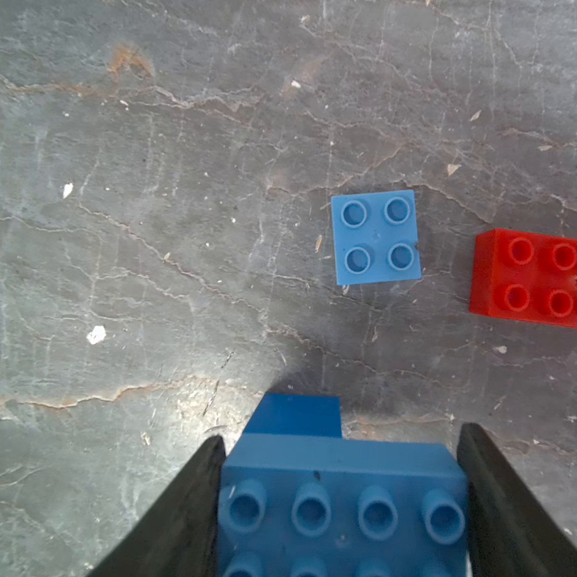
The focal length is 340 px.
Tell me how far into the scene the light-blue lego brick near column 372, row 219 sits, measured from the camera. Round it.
0.13 m.

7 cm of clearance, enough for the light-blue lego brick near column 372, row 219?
Yes.

